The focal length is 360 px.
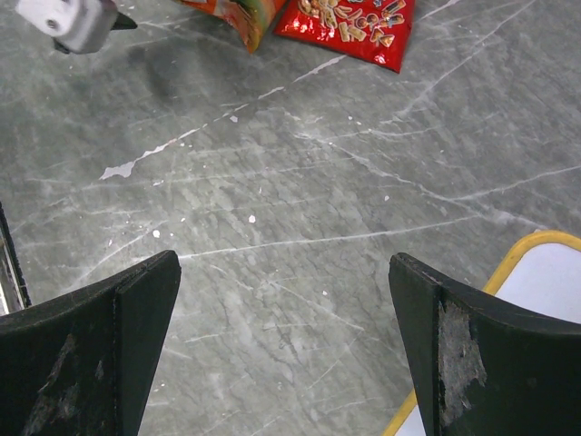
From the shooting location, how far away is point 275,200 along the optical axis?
0.350 meters

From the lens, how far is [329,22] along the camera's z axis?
37.7 cm

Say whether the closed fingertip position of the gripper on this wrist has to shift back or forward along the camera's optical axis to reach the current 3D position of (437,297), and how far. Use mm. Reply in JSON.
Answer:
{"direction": "back", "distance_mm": 47}

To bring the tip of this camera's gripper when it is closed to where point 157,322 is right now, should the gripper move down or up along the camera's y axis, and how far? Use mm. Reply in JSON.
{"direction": "down", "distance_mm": 21}

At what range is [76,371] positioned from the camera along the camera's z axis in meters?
0.077

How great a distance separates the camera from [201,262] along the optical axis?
1.108ft

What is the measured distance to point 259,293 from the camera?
32.7cm

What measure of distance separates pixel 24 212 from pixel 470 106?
47.3 centimetres

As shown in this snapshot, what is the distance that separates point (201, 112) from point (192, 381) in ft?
0.871

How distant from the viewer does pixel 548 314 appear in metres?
0.199

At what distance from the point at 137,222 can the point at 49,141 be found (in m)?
0.145

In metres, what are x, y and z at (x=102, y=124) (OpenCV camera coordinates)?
(-0.212, -0.098, 0.385)

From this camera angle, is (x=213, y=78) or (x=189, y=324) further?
(x=213, y=78)

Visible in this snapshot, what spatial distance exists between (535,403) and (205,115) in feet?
1.224

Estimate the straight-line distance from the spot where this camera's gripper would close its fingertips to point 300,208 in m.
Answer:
0.199

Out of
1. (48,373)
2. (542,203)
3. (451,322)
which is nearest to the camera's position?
(48,373)

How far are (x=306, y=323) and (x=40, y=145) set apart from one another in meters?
0.340

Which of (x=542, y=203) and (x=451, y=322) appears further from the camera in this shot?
(x=542, y=203)

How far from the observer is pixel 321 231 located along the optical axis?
0.339 meters

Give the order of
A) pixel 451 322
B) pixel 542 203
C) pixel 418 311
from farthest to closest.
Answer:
pixel 542 203
pixel 418 311
pixel 451 322

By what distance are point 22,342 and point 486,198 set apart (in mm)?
361

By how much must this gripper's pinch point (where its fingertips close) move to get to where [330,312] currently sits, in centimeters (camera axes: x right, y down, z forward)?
(3.3, 7.0, 17.0)

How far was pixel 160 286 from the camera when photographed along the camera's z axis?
0.413 feet

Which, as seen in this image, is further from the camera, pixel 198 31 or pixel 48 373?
pixel 198 31

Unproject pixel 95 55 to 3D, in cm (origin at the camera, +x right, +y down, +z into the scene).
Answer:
(-23.4, -18.5, 41.1)

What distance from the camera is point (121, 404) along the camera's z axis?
9.8 cm

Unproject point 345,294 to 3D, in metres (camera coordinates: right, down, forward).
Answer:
(0.043, 0.072, 0.323)
